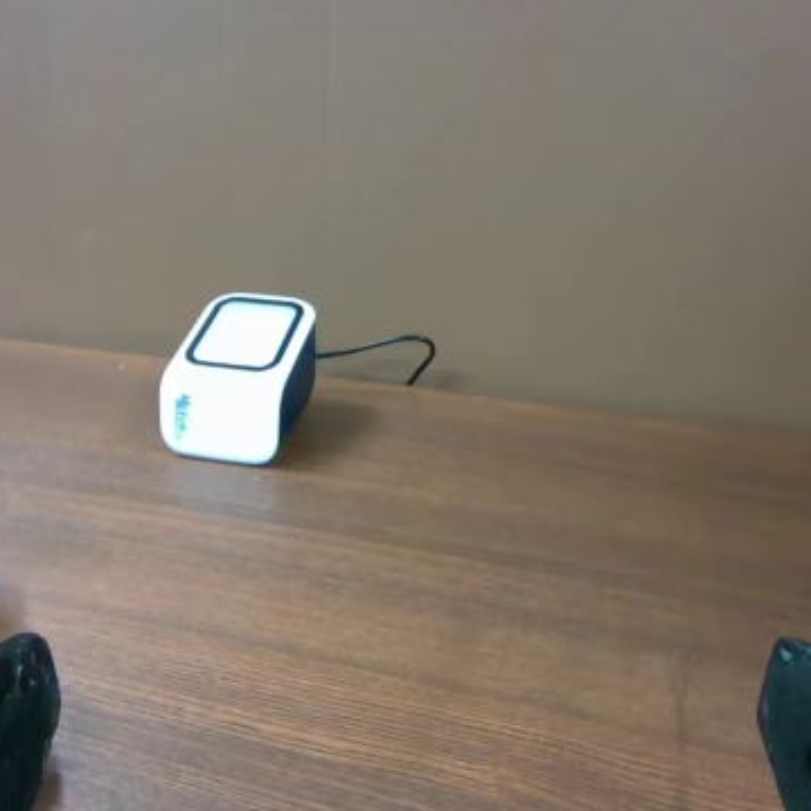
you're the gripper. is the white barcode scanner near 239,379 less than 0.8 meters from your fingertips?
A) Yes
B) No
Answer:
A) Yes
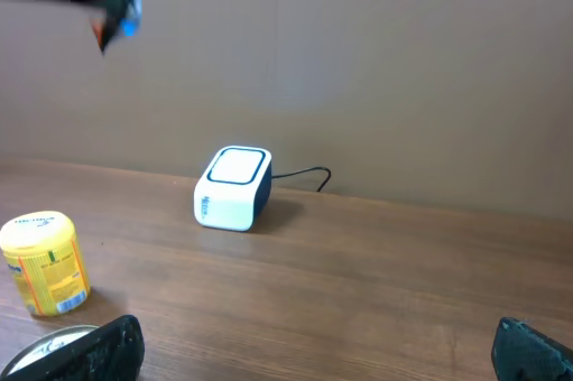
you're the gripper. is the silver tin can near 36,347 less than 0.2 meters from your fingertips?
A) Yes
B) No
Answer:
B) No
